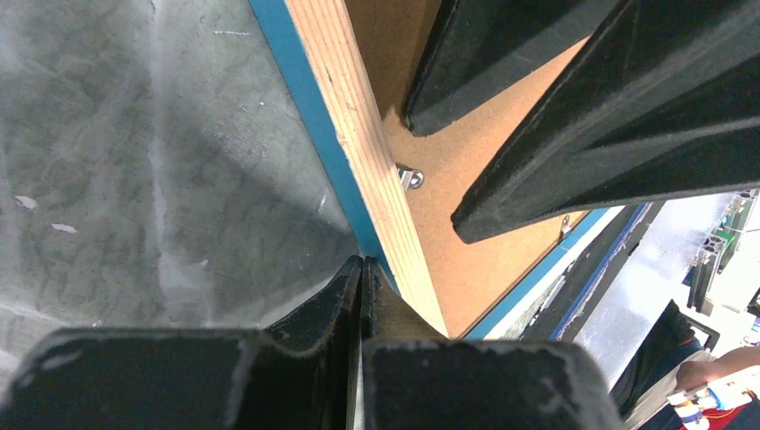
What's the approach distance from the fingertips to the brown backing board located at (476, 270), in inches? Estimated 1.0 in.
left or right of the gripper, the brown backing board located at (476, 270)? Right, I think.
